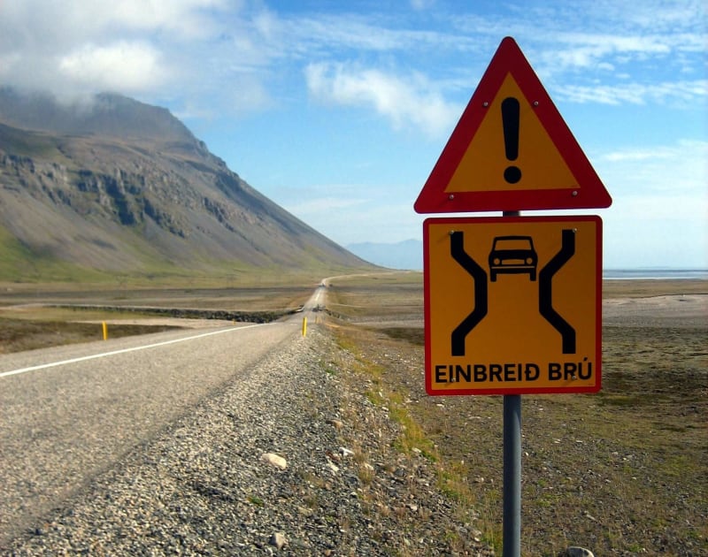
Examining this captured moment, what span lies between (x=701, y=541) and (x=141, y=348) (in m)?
16.2

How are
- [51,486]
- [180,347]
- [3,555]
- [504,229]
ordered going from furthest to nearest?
[180,347]
[51,486]
[3,555]
[504,229]

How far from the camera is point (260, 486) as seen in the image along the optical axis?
6.87 m

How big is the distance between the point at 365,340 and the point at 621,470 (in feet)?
79.0

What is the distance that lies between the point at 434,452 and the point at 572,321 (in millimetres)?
9438

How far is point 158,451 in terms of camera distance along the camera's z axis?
7430 mm

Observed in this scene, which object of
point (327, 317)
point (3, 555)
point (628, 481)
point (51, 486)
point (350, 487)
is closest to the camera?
point (3, 555)

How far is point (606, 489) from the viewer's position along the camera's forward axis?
10.2m

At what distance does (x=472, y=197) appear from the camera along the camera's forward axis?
2.98 m

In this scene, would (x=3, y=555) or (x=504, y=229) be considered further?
(x=3, y=555)

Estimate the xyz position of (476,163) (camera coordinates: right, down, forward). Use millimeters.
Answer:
(559, -527, 3004)

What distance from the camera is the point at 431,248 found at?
291 centimetres

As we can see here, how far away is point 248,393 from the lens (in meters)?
12.1

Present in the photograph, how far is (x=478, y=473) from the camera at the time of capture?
436 inches

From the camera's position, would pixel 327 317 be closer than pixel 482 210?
No

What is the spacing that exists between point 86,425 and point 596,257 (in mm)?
7769

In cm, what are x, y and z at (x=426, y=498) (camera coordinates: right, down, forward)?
(91, 277, 829)

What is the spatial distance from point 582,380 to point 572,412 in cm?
1440

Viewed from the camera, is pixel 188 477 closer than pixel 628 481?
Yes

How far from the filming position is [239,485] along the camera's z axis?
6.72 meters

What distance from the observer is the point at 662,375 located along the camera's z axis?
73.8 feet

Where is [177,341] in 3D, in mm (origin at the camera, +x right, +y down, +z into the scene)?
(-6343, 2273, 23672)

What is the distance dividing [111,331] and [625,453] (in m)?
32.5
